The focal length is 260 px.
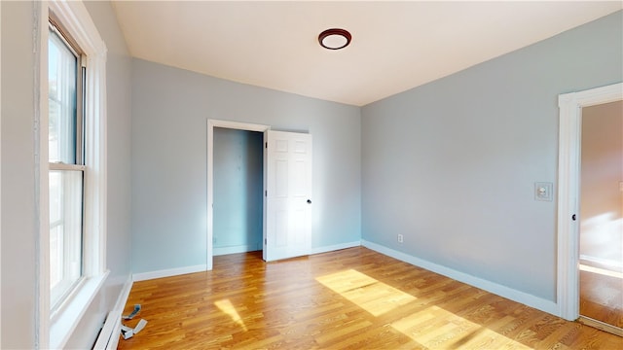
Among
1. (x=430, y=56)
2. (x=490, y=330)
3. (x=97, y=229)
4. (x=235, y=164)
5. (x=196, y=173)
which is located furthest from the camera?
(x=235, y=164)

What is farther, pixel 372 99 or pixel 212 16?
pixel 372 99

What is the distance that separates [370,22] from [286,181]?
244 centimetres

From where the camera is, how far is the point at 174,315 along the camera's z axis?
2.33 metres

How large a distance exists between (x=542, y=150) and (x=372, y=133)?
2.42m

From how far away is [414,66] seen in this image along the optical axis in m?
3.11

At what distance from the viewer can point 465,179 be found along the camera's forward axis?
3.15m

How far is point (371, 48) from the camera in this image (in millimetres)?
2680

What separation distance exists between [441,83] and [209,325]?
382 cm

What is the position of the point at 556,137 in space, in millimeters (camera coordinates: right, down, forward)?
(2289, -350, 2395)

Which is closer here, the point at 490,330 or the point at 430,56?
the point at 490,330

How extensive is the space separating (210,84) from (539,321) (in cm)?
442

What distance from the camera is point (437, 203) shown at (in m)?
3.47

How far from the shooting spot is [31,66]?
0.83m

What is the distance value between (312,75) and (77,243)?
9.59 ft

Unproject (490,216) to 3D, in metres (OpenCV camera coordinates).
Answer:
(2.02, 0.47, 2.90)

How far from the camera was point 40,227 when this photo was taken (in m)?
0.87

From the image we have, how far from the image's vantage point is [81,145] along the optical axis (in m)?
1.55

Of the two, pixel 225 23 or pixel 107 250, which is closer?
pixel 107 250

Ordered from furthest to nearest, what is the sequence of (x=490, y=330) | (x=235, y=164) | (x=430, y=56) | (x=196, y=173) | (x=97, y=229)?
(x=235, y=164) → (x=196, y=173) → (x=430, y=56) → (x=490, y=330) → (x=97, y=229)

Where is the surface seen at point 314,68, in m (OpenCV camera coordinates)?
(0.04, -1.33, 3.20)

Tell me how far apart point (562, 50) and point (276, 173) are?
135 inches

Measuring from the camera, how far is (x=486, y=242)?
9.59 feet
